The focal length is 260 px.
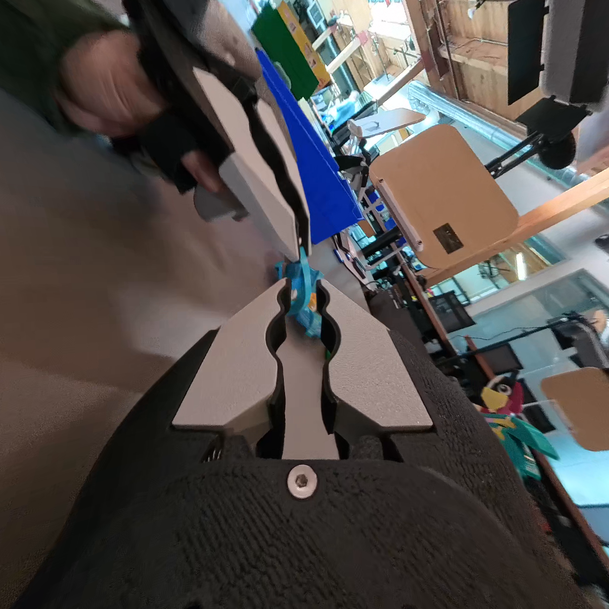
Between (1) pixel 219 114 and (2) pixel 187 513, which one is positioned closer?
(2) pixel 187 513

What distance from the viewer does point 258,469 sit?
0.171ft

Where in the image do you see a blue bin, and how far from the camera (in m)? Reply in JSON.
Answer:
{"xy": [316, 171], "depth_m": 0.387}

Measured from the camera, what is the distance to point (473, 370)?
1524 millimetres

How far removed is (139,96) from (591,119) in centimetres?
334.7

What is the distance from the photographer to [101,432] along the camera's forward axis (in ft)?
0.348

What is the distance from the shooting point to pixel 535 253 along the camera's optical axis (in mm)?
3720

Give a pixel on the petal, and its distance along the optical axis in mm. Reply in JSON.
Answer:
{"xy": [304, 268], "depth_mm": 157}

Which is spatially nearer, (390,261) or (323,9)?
(390,261)

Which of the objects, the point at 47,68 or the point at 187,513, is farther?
the point at 47,68

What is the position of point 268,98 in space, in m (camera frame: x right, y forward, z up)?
(-0.024, 0.172, 0.139)

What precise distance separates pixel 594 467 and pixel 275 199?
400.7 centimetres

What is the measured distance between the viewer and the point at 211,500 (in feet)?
0.156

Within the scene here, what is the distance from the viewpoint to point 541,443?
0.420 ft

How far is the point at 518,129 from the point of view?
401.3cm

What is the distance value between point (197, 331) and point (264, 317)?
89 mm

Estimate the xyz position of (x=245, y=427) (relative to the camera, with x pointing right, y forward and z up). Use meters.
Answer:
(-0.015, 0.067, -0.032)

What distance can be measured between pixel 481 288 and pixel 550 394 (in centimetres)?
323.1

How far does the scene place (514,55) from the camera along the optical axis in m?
0.673
